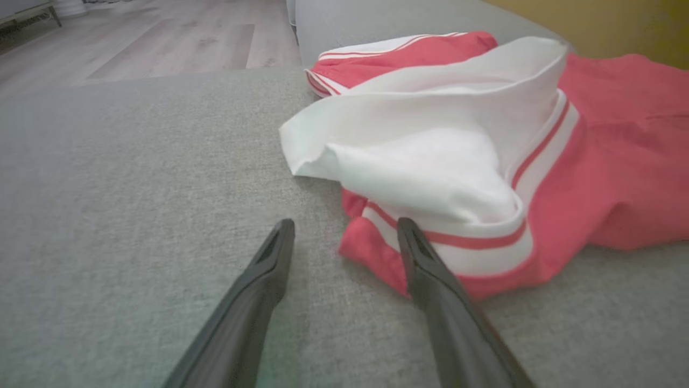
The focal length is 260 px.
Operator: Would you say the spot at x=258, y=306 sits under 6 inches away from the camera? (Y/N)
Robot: Y
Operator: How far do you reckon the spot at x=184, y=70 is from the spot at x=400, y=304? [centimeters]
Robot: I get 153.1 centimeters.
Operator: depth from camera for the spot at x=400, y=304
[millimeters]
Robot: Looks like 92 millimeters.
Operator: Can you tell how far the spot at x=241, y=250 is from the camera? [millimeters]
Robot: Maybe 105 millimeters.
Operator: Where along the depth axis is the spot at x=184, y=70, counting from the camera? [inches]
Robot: Its depth is about 48.2 inches.
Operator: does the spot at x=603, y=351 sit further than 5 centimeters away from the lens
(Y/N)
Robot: Y
